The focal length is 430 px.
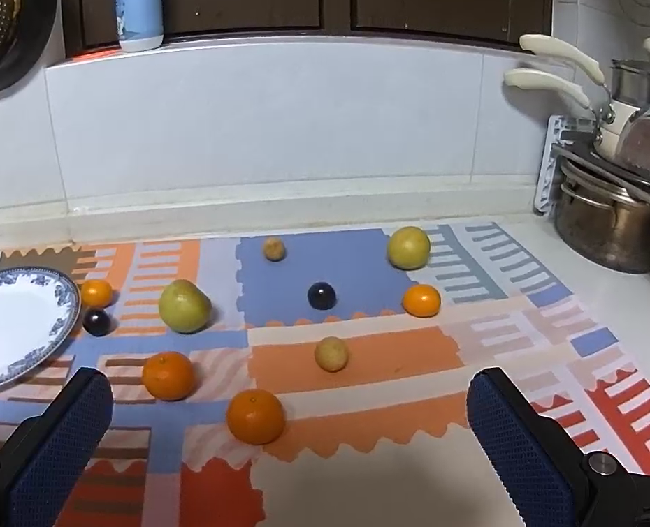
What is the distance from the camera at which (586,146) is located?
21.39 inches

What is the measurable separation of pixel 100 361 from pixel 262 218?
296 millimetres

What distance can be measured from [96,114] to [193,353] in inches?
13.16

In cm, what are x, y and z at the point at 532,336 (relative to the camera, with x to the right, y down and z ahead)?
(20.7, 7.4, 39.0)

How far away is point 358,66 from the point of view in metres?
0.51

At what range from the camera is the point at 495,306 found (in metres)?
0.43

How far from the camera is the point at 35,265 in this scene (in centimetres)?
46.7

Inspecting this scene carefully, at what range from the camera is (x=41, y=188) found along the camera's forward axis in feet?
1.63

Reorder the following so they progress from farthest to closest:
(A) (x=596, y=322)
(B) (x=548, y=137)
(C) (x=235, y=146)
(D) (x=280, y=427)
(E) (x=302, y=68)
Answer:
(B) (x=548, y=137), (C) (x=235, y=146), (E) (x=302, y=68), (A) (x=596, y=322), (D) (x=280, y=427)

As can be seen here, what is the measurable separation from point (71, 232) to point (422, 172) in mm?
506

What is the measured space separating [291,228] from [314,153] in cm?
10.6

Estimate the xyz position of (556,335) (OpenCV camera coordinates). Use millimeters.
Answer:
(235, 74, 388)

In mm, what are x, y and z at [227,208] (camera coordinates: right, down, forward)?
(-128, -72, 555)

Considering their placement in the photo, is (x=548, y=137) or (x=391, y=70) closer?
(x=391, y=70)

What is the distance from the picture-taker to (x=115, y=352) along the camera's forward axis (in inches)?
13.97

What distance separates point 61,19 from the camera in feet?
1.42

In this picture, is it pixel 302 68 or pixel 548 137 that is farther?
pixel 548 137

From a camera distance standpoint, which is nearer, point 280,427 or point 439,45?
point 280,427

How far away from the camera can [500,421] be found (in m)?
0.09

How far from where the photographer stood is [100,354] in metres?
0.35

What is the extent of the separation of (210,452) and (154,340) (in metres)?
0.14

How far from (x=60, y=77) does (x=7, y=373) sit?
1.195 ft

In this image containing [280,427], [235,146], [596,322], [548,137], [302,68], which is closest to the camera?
[280,427]
